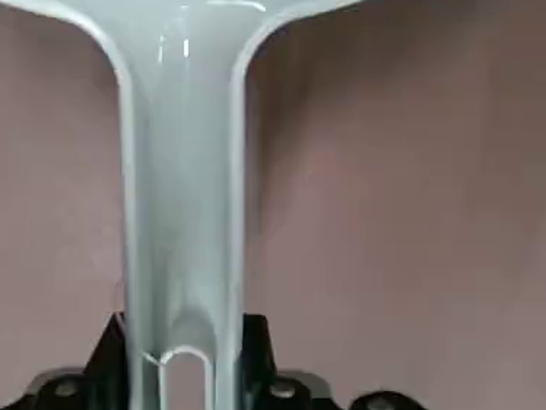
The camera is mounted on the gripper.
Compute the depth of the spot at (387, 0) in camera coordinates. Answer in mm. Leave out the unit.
208

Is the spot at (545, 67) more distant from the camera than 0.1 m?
Yes.

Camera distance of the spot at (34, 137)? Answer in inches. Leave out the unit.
8.4

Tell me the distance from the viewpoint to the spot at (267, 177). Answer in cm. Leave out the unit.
22.9

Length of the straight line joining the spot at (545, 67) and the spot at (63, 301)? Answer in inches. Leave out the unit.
8.6

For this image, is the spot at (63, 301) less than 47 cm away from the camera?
Yes.

